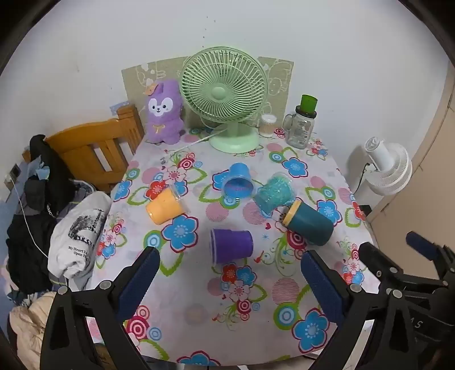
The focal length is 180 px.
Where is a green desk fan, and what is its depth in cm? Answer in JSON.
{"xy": [223, 84], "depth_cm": 32.5}
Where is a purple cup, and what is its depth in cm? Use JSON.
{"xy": [229, 246], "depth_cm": 29.3}
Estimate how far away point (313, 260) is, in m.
0.094
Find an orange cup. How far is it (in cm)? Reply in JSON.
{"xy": [168, 204], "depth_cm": 34.8}
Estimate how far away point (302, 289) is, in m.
0.295
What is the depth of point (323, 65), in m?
0.424
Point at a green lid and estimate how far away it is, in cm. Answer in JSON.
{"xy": [308, 102], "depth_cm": 43.7}
